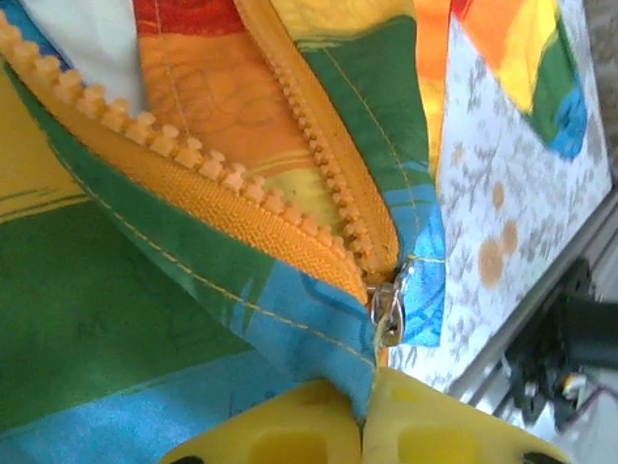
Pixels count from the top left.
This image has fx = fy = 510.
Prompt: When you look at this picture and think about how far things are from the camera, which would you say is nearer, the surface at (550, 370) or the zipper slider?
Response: The zipper slider

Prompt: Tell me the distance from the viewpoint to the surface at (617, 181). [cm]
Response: 64.8 cm

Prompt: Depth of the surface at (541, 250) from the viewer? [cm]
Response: 45.2 cm

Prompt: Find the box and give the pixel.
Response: No box visible

